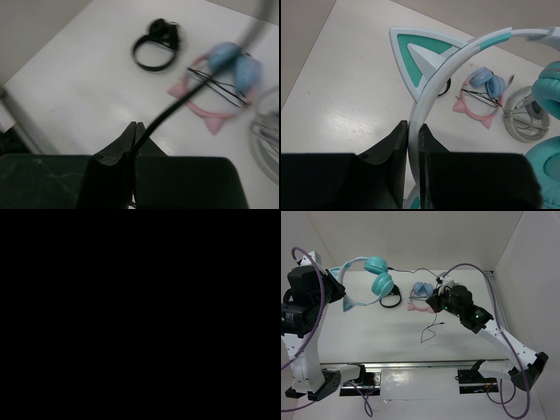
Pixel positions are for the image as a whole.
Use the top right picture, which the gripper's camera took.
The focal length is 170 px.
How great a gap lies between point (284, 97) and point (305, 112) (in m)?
0.07

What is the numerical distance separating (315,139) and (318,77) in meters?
0.20

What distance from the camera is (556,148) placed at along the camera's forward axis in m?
0.17

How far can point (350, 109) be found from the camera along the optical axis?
0.55 m

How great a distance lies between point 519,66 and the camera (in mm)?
797

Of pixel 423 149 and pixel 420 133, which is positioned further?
pixel 420 133

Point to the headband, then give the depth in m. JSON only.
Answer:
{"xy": [425, 100], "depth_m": 0.116}

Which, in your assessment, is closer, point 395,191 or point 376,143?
point 395,191

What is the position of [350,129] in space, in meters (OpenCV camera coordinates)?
(-0.222, 0.075, 0.538)

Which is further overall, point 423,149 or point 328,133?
point 328,133

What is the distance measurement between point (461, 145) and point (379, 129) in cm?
30.0

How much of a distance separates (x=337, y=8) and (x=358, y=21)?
0.273 ft

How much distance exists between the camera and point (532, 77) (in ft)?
2.64

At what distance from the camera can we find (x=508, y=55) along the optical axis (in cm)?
79.3

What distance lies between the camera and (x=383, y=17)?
0.66 metres

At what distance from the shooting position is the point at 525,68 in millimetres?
807

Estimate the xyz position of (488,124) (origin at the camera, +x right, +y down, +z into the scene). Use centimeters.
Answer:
(26.4, 7.1, 66.6)

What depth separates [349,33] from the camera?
0.60 meters
